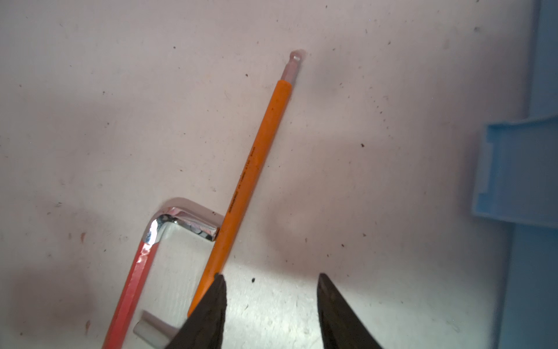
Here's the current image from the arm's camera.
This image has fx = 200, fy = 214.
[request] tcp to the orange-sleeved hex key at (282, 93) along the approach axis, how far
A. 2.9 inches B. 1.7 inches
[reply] A.
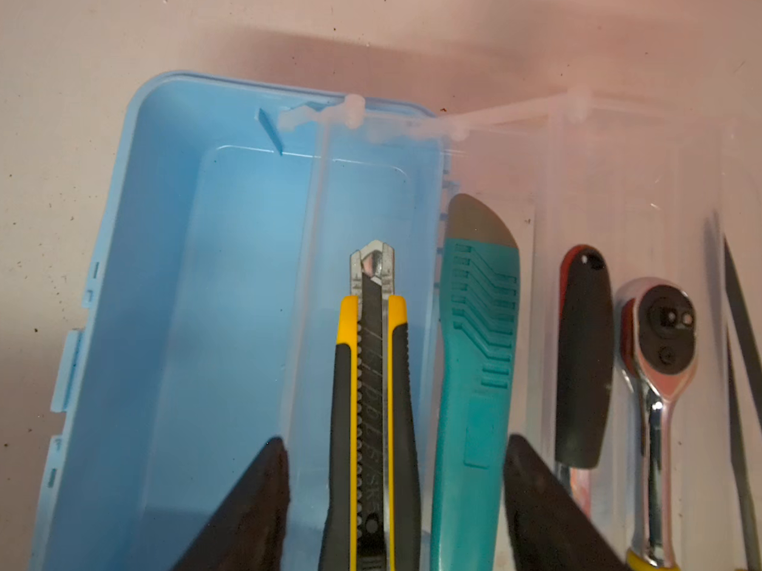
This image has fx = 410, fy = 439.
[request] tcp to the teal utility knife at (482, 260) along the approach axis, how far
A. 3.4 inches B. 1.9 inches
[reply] A.
